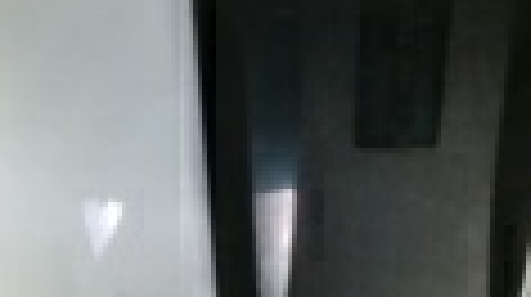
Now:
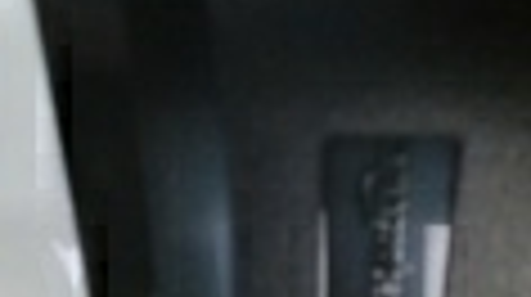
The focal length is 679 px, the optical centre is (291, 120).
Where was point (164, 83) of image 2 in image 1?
out of view
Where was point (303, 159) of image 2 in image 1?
[349, 3]
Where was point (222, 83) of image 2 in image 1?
out of view
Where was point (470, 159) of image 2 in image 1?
[459, 2]
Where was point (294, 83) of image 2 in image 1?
out of view
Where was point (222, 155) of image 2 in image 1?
out of view
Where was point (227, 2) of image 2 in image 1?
out of view
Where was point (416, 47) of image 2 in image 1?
out of view
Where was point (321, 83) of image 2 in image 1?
out of view
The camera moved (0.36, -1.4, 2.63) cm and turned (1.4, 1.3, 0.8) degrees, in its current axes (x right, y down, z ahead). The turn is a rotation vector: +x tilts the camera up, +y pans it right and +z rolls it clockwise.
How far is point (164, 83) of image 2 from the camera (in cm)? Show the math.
In image 1: out of view, so can't triangulate
Depth by eye ≈ 4.7 cm
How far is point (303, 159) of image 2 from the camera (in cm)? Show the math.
In image 1: (349, 3)
Lens distortion: small
Without the rotation = (349, 3) rotated by (-1.4, -1.3, -0.8) degrees = (332, 20)
Shift in y = 20 - 159 = -139 px
Pixels from centre = 20 - 120 = -100 px
Depth = (focal length * move down - pixels from centre * move ahead) / shift = (679 * (-1.4) - (-100) * 2.63) / (-139) = (-950.6 - (-263)) / (-139) = -687.6 / (-139) = 4.9 cm
